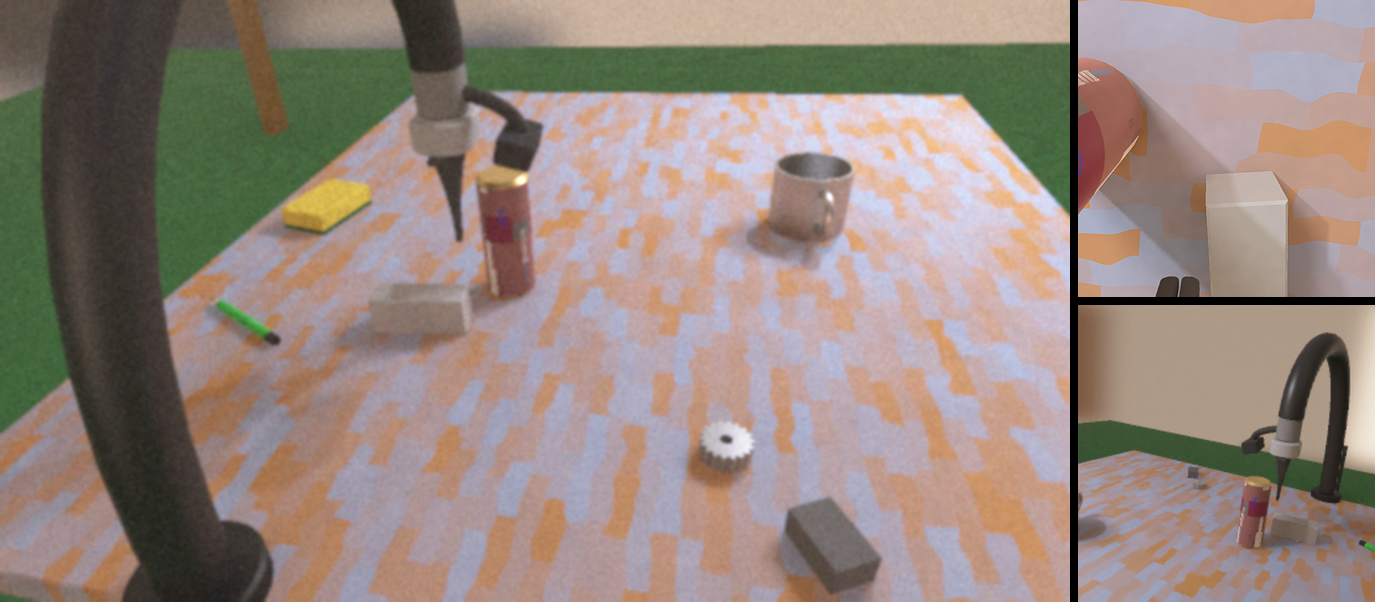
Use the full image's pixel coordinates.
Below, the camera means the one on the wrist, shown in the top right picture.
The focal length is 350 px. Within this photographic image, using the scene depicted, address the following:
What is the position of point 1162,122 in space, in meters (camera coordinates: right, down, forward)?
(-0.032, -0.013, 0.175)

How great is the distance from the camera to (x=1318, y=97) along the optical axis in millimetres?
176

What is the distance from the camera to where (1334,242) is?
197 millimetres

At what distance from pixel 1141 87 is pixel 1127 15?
0.033 meters

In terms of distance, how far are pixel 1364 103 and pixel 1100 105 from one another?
0.128 m

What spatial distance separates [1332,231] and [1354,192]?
0.083ft

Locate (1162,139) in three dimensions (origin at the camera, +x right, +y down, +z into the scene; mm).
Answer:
(-33, -5, 177)

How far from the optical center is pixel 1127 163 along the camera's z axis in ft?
0.588

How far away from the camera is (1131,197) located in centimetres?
18.4

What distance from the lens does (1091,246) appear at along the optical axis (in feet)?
0.624

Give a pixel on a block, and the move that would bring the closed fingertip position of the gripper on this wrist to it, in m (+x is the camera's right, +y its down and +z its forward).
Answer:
[1247, 235], offset (0.022, -0.002, 0.047)

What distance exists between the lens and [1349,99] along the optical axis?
0.580 ft

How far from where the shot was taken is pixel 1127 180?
0.595 ft

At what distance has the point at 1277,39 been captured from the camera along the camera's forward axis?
0.167m
